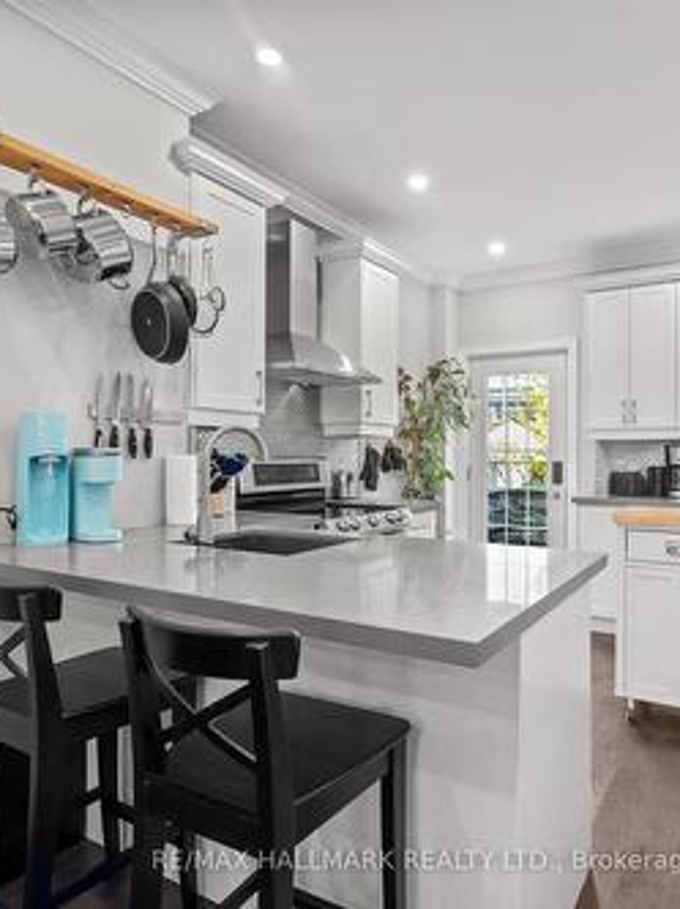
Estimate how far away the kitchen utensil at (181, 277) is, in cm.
246.0
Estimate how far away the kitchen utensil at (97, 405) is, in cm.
234.0
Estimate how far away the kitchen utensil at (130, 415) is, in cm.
245.3
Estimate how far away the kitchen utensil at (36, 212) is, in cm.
196.5
